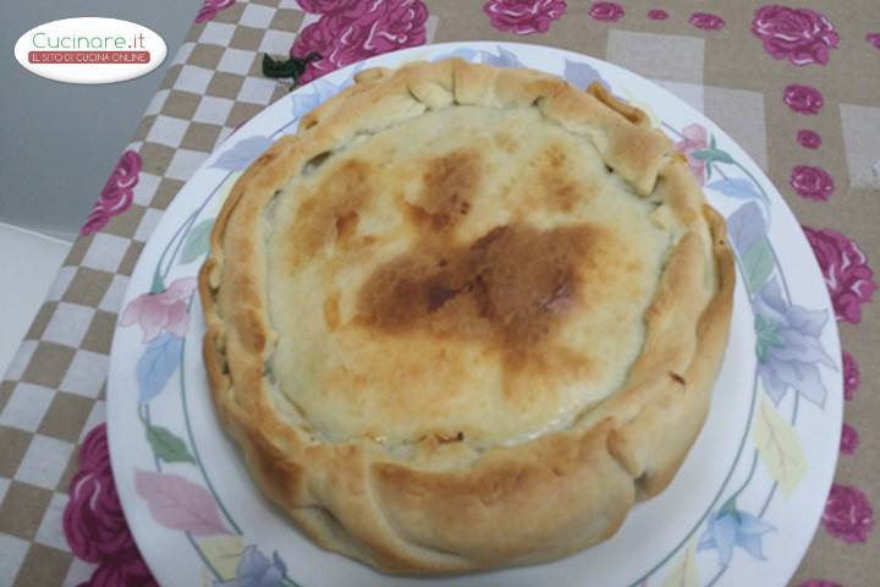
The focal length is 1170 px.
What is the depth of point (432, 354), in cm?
47.1
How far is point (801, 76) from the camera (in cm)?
65.8
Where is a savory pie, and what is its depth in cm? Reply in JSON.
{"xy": [467, 317], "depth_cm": 47.7}
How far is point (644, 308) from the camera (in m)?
0.481
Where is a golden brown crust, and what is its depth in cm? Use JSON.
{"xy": [460, 475], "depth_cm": 44.5}
